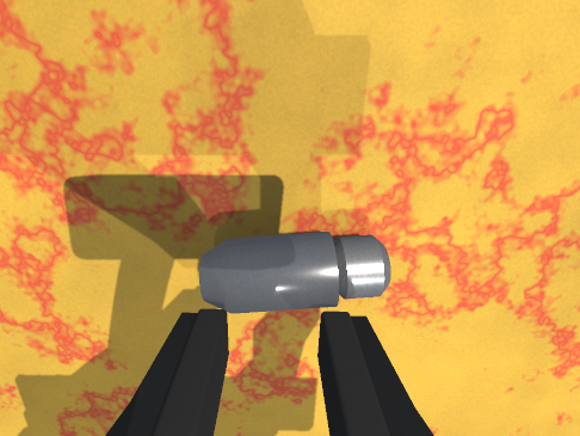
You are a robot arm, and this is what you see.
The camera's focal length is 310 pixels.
Estimate the distance that separates the plug seen at (292, 271) and the surface at (437, 41). In cm, please. Answer: Straight line: 6.5 cm.
Not the pixel distance, the real one: how far is the surface at (193, 305) from the surface at (372, 255)? In cm, please. Answer: roughly 5.9 cm
How far from the surface at (411, 360) is the surface at (383, 120)? In cm, please. Answer: They're about 8.4 cm apart.
How far away does the surface at (383, 120) sit from the point where this was shot? In cm, please. Answer: 8.1 cm or so.
Could you check if the plug seen at (292, 271) is closer to the camera than 10 cm? Answer: Yes
Of the surface at (372, 255) and the surface at (193, 305), which has the smaller depth? Answer: It looks like the surface at (372, 255) is nearer.
Compared to the surface at (437, 41), how much farther from the lens is the surface at (411, 360)? In cm, please. Answer: It's 3.8 cm deeper.
